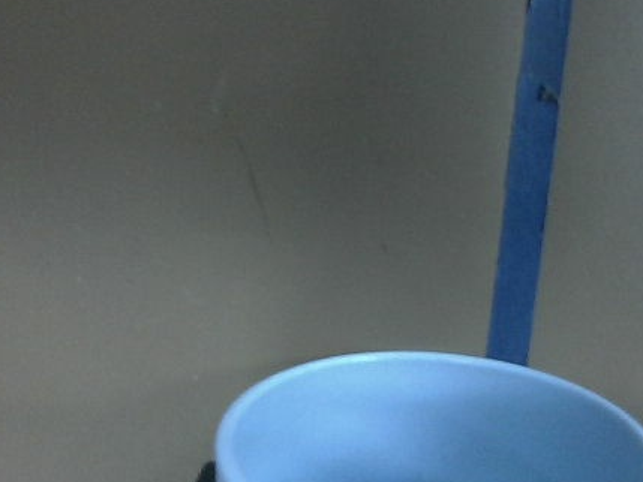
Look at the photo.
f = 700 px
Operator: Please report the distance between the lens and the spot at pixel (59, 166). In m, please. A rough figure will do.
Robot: It's about 0.16 metres away.
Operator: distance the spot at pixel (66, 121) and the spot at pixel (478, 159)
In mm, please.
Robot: It's about 94 millimetres.
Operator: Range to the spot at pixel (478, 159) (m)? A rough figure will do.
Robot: 0.16 metres or so.
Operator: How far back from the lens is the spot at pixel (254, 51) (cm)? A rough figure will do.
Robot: About 16 centimetres.
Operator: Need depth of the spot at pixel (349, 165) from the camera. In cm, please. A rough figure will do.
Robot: Estimated at 16 centimetres.
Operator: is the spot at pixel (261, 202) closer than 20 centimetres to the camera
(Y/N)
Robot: Y
